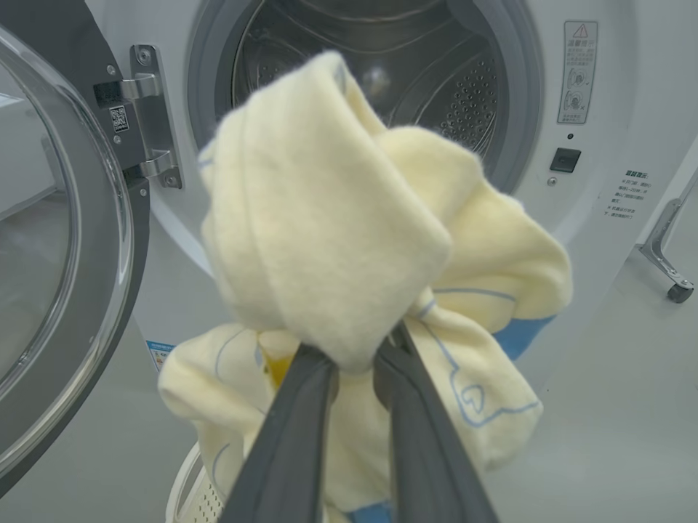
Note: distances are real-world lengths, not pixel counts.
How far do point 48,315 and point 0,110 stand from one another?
149 millimetres

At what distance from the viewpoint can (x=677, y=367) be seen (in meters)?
0.74

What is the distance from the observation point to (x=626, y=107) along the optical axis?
277 mm

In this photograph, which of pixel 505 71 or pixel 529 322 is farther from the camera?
pixel 505 71

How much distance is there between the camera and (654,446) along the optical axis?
1.936 feet

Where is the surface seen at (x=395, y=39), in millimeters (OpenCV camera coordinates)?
(40, -192, 302)

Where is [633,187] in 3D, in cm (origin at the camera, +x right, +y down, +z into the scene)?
(25.4, -6.6, 30.8)

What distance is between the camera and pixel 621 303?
3.010ft

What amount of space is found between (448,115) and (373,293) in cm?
30.3

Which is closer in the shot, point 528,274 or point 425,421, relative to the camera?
point 425,421

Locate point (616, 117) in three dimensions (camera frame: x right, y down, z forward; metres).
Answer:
(0.222, -0.120, 0.284)

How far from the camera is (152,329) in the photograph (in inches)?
20.17

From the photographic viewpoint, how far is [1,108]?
8.34 inches

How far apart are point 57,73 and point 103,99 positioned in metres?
0.05

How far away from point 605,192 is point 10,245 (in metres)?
0.47

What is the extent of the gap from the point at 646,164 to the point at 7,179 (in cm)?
48.4

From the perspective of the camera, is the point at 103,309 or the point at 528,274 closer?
the point at 528,274

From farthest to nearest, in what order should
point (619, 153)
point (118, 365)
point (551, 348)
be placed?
point (118, 365) → point (551, 348) → point (619, 153)

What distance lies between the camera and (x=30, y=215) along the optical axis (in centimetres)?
24.9

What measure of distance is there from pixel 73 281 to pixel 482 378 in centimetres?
30.7

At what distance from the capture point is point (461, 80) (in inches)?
12.19

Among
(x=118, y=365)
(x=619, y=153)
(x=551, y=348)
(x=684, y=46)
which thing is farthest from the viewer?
(x=118, y=365)

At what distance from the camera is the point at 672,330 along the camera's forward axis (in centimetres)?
84.0
